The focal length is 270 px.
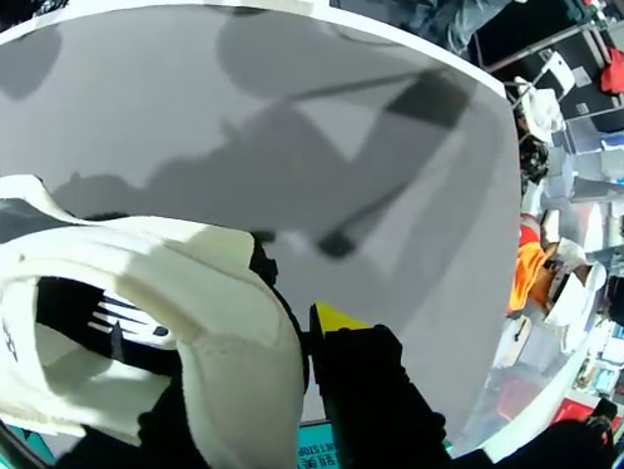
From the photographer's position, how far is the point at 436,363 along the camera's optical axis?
40.5 cm

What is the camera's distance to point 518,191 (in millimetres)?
449

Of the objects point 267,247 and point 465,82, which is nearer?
point 267,247

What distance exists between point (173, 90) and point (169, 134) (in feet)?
0.190

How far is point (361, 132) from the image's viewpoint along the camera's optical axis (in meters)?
0.326

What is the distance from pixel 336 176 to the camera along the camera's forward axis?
0.320 m

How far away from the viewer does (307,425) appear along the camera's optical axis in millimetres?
340

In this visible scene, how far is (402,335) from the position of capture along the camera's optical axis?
1.218 feet

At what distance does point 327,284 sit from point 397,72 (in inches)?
12.96

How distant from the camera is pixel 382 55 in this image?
12.99 inches

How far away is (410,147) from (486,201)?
20.2 cm

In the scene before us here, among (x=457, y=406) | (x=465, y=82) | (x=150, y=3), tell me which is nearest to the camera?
(x=150, y=3)

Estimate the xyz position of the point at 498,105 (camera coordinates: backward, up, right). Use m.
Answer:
(-0.420, 0.263, 0.410)

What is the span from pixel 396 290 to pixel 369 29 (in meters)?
0.405

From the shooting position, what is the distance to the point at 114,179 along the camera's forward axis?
0.796 feet

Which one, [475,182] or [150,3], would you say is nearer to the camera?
[150,3]

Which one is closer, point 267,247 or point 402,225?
point 267,247

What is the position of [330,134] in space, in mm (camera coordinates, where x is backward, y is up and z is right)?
(-314, 123, 23)

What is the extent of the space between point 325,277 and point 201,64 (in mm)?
311

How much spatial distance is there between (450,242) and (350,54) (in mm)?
325

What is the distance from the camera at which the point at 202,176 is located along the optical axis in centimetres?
27.4

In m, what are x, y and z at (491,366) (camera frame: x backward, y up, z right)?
(-0.480, -0.336, 0.439)

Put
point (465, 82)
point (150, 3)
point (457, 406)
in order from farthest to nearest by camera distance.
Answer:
point (457, 406)
point (465, 82)
point (150, 3)
